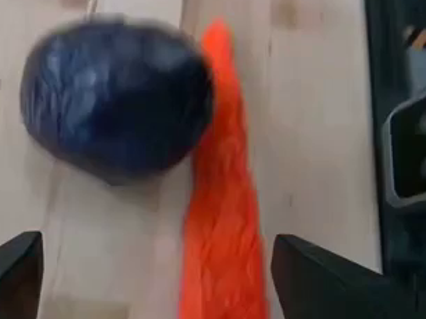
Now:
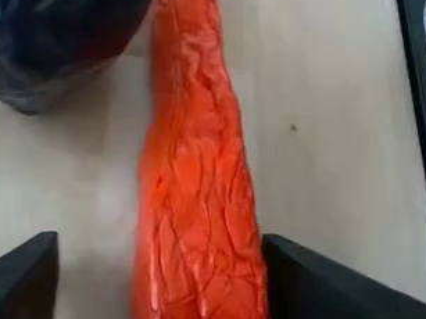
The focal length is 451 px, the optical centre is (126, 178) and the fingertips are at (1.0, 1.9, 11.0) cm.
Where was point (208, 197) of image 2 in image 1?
[236, 256]
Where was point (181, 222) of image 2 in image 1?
[217, 271]
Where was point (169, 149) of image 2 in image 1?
[210, 222]
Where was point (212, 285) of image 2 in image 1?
[235, 313]
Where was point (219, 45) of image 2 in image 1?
[245, 146]
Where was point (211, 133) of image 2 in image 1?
[239, 213]
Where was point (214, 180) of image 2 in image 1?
[239, 246]
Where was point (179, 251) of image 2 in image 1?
[217, 290]
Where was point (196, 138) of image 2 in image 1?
[229, 216]
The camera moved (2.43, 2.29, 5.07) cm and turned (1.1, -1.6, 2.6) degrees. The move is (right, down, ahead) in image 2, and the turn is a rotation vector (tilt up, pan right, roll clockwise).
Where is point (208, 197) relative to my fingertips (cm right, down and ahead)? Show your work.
Same point in image 1: (236, 256)
Lens distortion: small
Corrected for the turn = (236, 256) rotated by (-1.1, 1.6, -2.6) degrees = (254, 260)
Shift in y = 260 - 197 = 63 px
Pixels from centre = 260 - 178 = 82 px
Depth = (focal length · move down - pixels from centre · move ahead) / shift = (451 · 2.29 - 82 · 5.07) / 63 = (1032.79 - 415.74) / 63 = 617.05 / 63 = 9.8 cm
Right of the camera = (x - centre x) · depth / focal length = (208 - 126) · 9.8 / 451 = 1.8 cm
Down from the camera = (y - centre y) · depth / focal length = (197 - 178) · 9.8 / 451 = 0.4 cm
Offset = (right, down, depth) - fingertips = (1.8, 0.4, 9.8) - (1.0, 1.9, 11.0) = (0.8, -1.5, -1.2) cm
Is that point where the fingertips would close? maybe
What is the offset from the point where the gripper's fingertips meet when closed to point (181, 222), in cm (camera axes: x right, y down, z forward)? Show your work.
Same point in image 1: (217, 271)
Lens distortion: small
Corrected for the turn = (217, 271) rotated by (-1.1, 1.6, -2.6) degrees = (235, 276)
Shift in x = 235 - 181 = 54 px
Pixels from centre = 235 - 126 = 109 px
Depth = (focal length · move right - pixels from centre · move ahead) / shift = (451 · 2.43 - 109 · 5.07) / 54 = (1095.93 - 552.63) / 54 = 543.3 / 54 = 10.1 cm
Right of the camera = (x - centre x) · depth / focal length = (181 - 126) · 10.1 / 451 = 1.2 cm
Down from the camera = (y - centre y) · depth / focal length = (222 - 178) · 10.1 / 451 = 1.0 cm
Offset = (right, down, depth) - fingertips = (1.2, 1.0, 10.1) - (1.0, 1.9, 11.0) = (0.2, -0.9, -0.9) cm
Is that point where the fingertips would close? maybe
